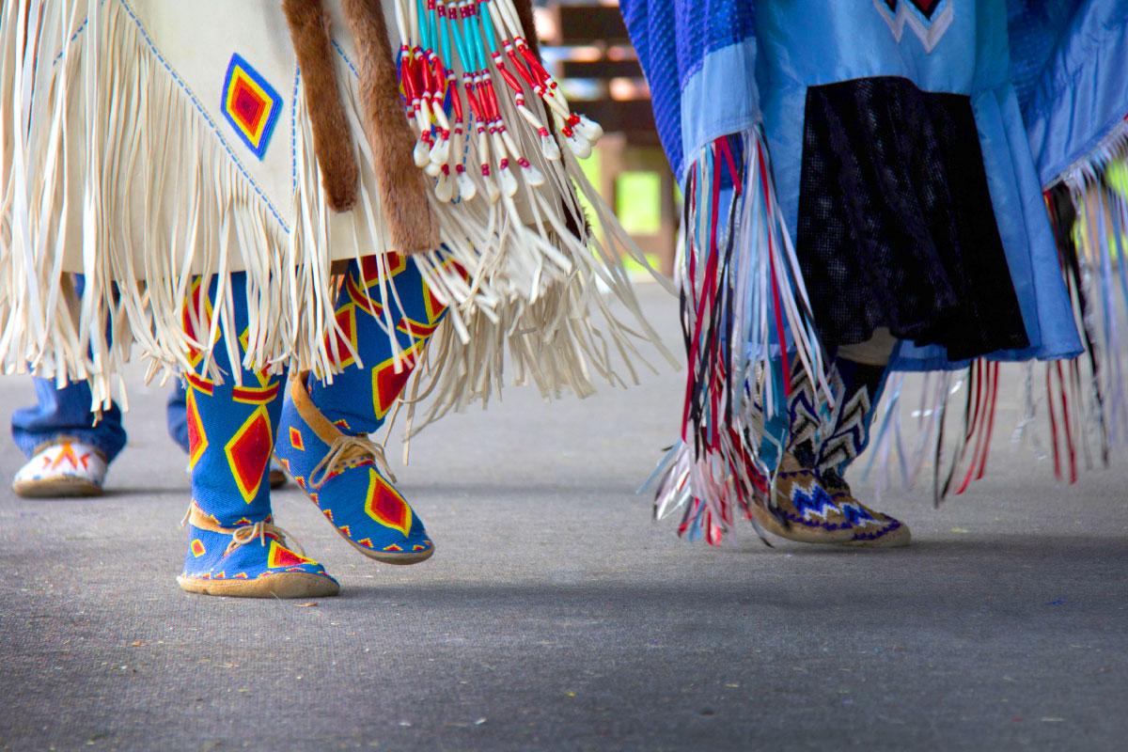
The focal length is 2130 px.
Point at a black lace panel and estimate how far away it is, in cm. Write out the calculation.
Location: (900, 220)
Endpoints: (848, 83), (952, 357)
Span in pixels = √((952 - 848)² + (357 - 83)²) = 293 px
Actual span ≈ 43.0 cm
Distance from the camera = focal length · actual span / span in pixels = 2130 · 43.0 / 293 = 312.6 cm
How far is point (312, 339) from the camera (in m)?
2.96
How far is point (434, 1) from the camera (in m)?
2.98
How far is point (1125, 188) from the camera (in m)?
3.24
